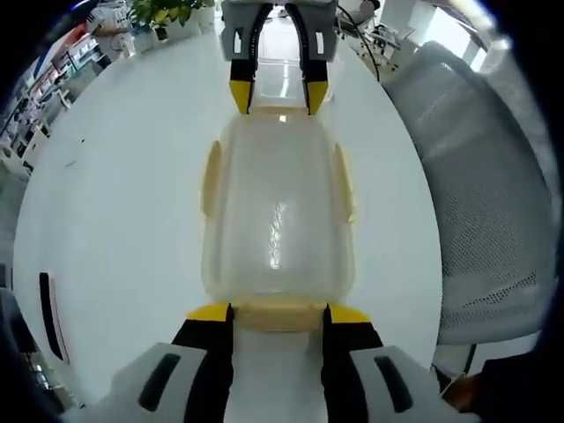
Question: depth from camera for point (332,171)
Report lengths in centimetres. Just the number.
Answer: 15.7

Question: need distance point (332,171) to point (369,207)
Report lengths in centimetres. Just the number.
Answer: 5.0

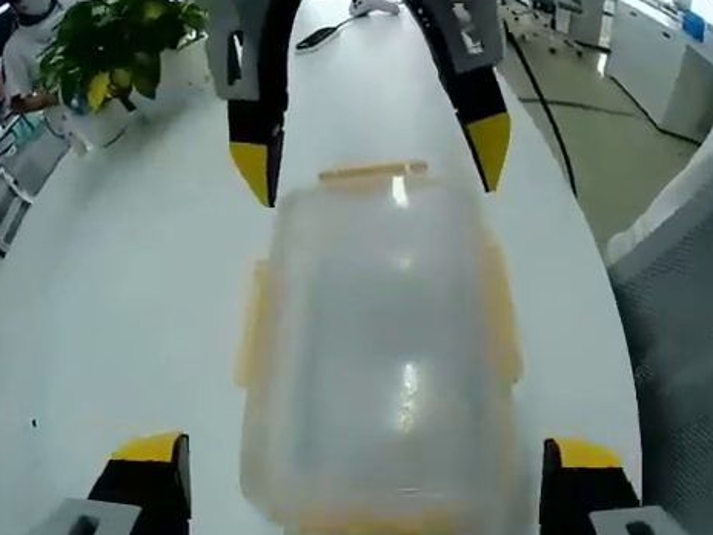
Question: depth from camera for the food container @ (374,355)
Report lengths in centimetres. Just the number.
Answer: 19.7

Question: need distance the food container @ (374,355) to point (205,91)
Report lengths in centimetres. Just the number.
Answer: 58.1

